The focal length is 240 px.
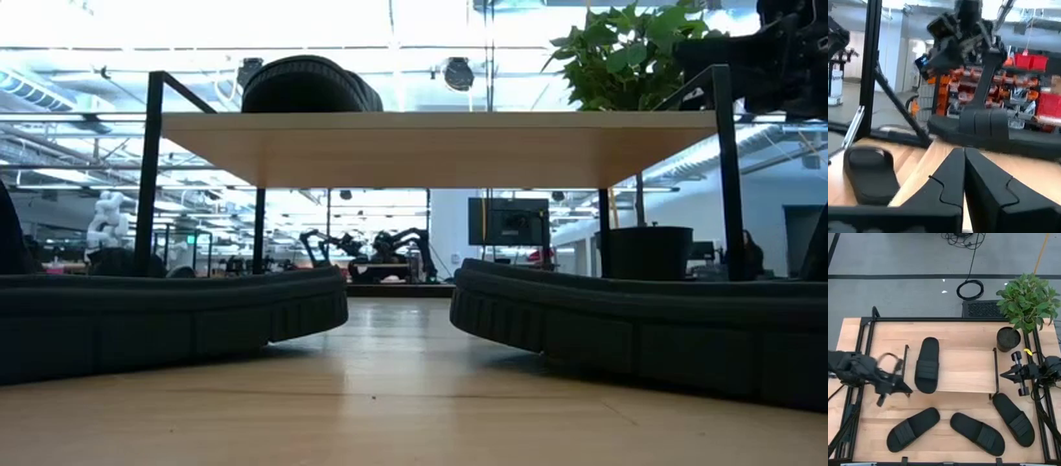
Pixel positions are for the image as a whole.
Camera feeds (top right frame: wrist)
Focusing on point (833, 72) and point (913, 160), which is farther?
point (833, 72)

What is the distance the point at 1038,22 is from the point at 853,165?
4.022 m

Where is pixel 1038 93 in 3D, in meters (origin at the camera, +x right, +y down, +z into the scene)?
(0.782, -0.190, 1.993)

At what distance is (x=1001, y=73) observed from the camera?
2001mm

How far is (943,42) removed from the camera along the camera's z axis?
0.480 metres

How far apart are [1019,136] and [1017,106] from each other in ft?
5.491

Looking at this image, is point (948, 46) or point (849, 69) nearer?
point (948, 46)

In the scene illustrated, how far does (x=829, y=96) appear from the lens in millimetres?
3507

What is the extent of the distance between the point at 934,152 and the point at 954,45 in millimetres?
235

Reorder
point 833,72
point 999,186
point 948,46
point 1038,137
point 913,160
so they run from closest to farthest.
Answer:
point 999,186, point 1038,137, point 948,46, point 913,160, point 833,72

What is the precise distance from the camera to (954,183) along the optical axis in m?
0.070

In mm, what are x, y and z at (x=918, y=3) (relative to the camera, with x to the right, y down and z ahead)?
(-430, -1843, 3826)

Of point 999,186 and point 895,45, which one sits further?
point 895,45

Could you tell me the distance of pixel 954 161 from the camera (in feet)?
0.289

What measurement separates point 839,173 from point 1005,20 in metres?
3.910

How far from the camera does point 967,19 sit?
50.9 centimetres

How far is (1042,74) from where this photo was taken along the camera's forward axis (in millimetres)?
1943

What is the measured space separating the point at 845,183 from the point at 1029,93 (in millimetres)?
1770

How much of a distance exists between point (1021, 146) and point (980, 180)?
0.305m

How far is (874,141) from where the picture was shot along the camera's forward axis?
0.742 metres

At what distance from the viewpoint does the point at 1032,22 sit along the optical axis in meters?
3.808

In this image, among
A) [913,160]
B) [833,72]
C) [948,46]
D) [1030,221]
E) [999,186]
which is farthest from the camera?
[833,72]

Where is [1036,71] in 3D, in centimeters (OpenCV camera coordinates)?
(74.4, -36.6, 192.3)
